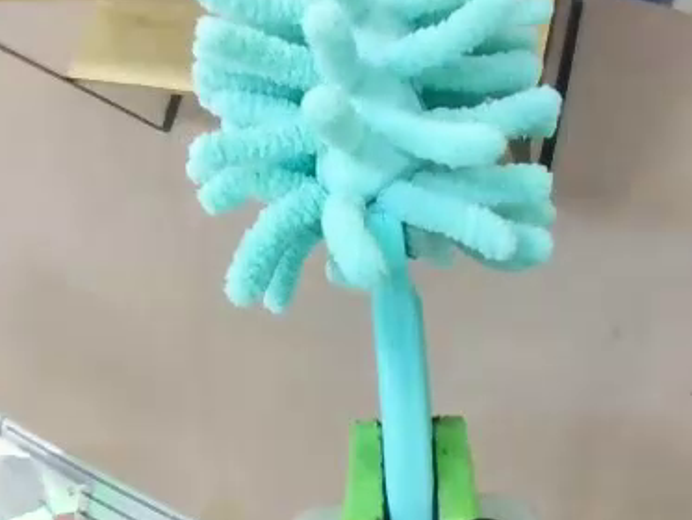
Input: Estimate how far the surface at (672, 494) lies from the surface at (503, 364) in the physical scene. Measure in centimetres.
Output: Roughly 18.1 cm.
Input: Checking: how far is the surface at (89, 38) from my camera right now in centimetres?
Output: Roughly 53.9 cm.
Input: At what distance from the camera does the surface at (672, 494) appear in centimetres?
Output: Roughly 48.5 cm.
